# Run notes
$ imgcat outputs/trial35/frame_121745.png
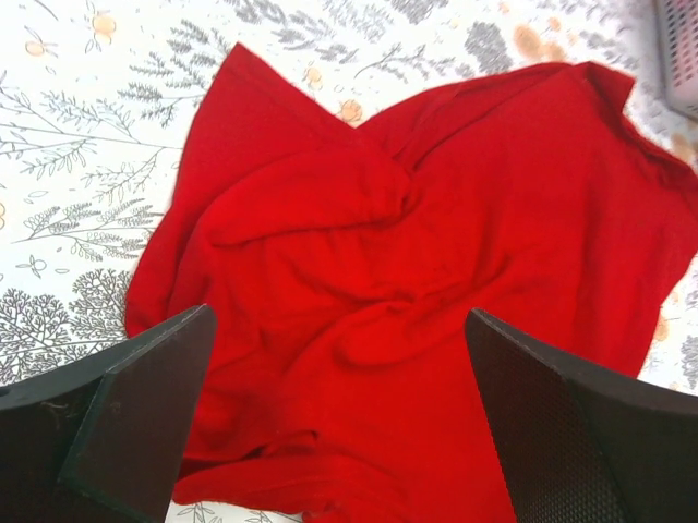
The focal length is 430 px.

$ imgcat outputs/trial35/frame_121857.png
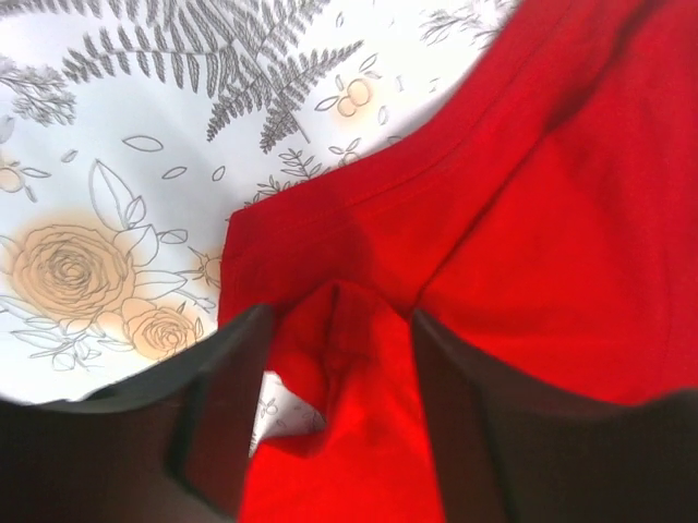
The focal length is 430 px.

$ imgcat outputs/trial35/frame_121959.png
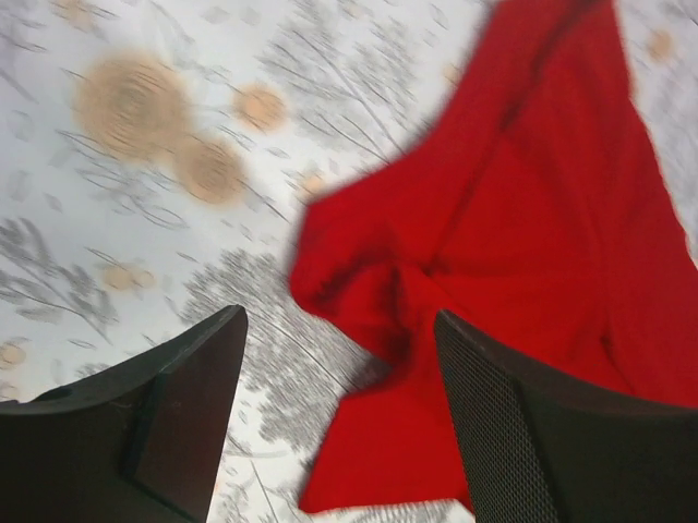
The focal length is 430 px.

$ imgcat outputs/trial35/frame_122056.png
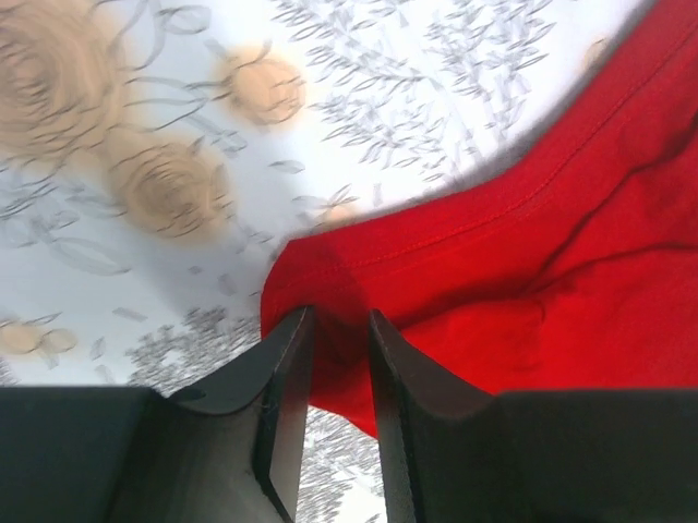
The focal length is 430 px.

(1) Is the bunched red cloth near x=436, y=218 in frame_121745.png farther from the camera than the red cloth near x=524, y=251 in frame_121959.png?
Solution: Yes.
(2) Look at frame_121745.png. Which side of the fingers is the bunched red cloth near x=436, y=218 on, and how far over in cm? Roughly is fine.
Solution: Right by 7 cm.
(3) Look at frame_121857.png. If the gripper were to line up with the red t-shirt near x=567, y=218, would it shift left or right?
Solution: Right.
